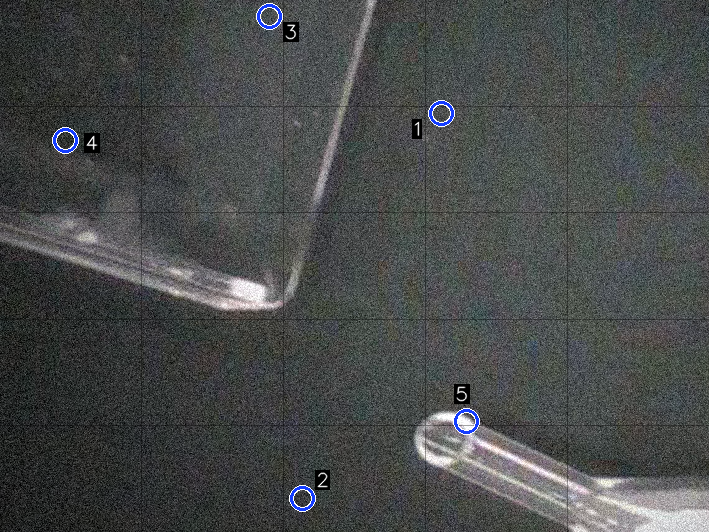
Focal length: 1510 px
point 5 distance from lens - 32.1 centimetres.
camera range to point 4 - 32.1 centimetres.
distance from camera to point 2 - 31.0 centimetres.
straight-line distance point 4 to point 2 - 9.0 centimetres.
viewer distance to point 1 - 34.2 centimetres.
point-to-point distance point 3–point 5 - 10.0 centimetres.
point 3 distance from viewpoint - 34.0 centimetres.
